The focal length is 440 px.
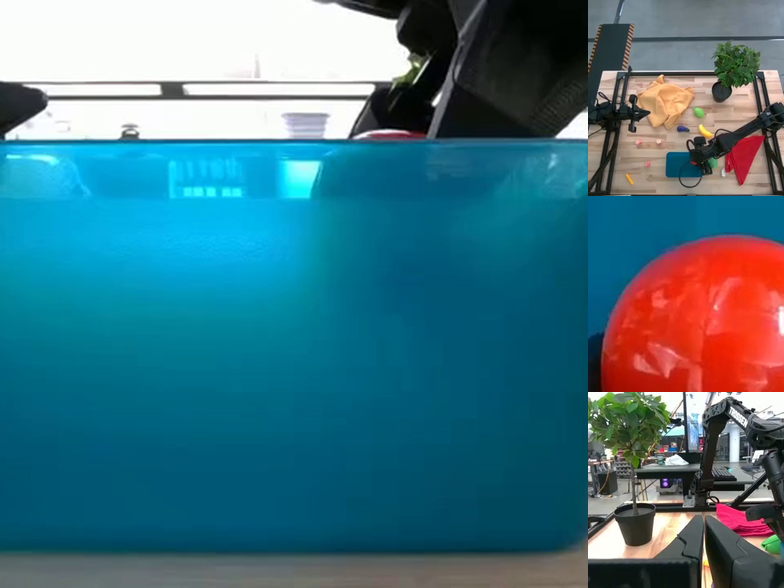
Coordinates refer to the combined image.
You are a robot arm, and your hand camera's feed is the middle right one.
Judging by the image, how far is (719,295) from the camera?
3.27 inches

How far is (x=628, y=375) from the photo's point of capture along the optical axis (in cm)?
8.7

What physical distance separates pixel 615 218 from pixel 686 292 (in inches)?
4.26

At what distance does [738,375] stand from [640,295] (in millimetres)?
26

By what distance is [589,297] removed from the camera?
18.1 cm

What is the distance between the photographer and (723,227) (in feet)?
0.584

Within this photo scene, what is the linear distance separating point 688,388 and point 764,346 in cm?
1.6

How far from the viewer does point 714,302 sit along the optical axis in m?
0.083

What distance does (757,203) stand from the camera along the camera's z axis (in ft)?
0.580

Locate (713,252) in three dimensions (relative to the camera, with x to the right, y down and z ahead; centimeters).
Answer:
(0.5, -0.9, 8.9)

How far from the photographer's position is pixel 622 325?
0.090 metres

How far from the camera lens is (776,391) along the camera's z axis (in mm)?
80

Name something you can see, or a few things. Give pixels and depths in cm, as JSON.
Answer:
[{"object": "red tomato", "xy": [727, 379], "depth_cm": 8.1}]

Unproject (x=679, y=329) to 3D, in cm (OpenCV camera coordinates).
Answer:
(-0.1, 0.7, 8.3)
